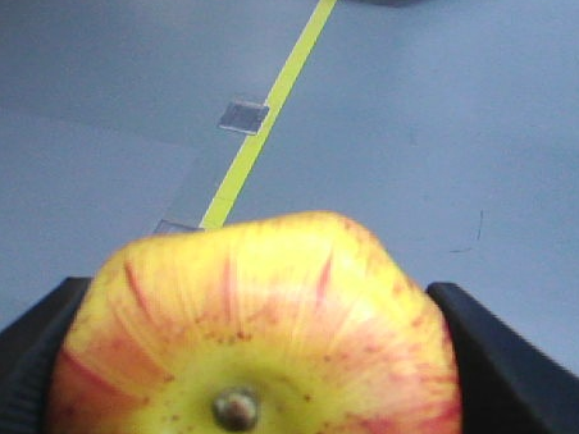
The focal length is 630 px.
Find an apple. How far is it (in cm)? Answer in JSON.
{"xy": [263, 357], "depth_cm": 9.3}
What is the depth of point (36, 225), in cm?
157.4
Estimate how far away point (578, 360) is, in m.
1.223
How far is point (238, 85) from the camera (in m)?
1.861
